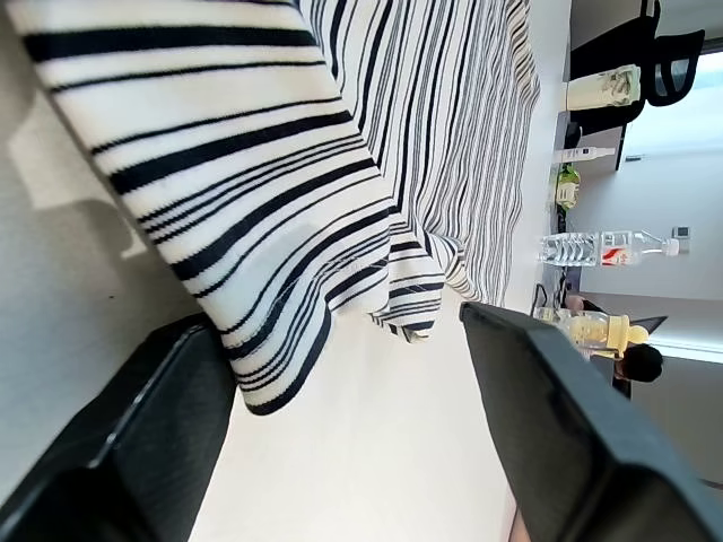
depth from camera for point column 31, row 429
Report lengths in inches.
About 2.7 inches.

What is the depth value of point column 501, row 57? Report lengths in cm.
Close to 28.5 centimeters.

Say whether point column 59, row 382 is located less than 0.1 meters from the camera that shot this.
Yes

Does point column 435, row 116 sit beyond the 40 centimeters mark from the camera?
No

